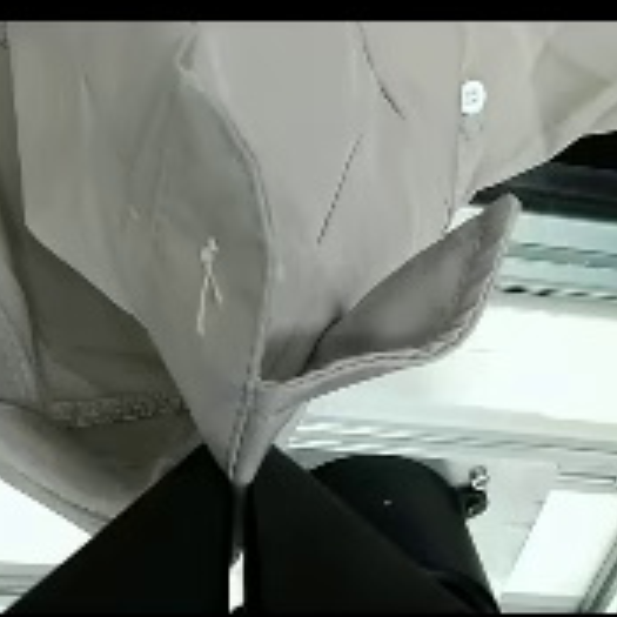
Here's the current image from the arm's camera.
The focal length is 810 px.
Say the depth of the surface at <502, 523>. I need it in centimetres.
About 47.6 cm from the camera.
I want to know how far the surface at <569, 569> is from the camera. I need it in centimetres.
Around 52.7 cm.
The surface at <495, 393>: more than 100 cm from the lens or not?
No.
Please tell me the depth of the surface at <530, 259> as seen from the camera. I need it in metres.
I'd say 0.375 m.
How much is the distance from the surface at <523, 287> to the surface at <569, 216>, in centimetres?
Around 3.7 cm.
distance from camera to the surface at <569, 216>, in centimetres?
36.5 cm.
